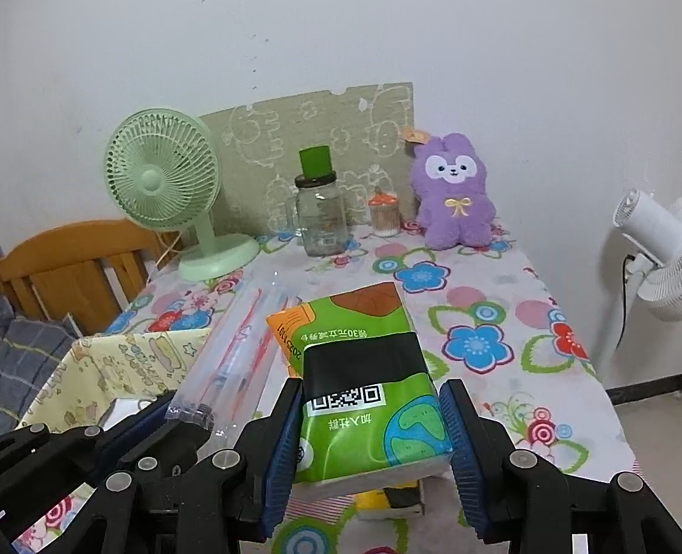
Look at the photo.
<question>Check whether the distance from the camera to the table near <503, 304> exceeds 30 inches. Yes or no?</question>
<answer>no</answer>
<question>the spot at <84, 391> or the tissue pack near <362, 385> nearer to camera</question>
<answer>tissue pack near <362, 385></answer>
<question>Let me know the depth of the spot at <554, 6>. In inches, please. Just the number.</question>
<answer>18.9</answer>
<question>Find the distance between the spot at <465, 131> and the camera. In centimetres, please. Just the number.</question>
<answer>64.7</answer>
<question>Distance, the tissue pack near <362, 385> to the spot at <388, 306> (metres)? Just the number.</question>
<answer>0.034</answer>
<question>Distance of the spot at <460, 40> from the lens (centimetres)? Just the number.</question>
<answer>55.8</answer>
